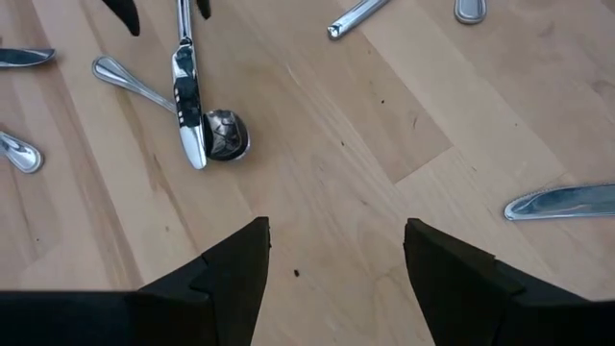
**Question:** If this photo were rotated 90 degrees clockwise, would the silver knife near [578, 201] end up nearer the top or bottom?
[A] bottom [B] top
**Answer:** A

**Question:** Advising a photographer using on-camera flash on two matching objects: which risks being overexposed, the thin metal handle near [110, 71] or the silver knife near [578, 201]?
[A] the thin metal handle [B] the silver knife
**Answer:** B

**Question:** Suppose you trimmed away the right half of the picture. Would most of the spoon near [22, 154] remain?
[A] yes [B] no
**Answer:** A

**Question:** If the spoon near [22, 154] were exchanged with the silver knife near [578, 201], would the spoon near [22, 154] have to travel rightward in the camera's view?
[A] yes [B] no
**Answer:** A

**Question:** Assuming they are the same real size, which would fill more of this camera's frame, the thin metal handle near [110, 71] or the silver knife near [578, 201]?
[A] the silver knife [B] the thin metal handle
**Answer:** A

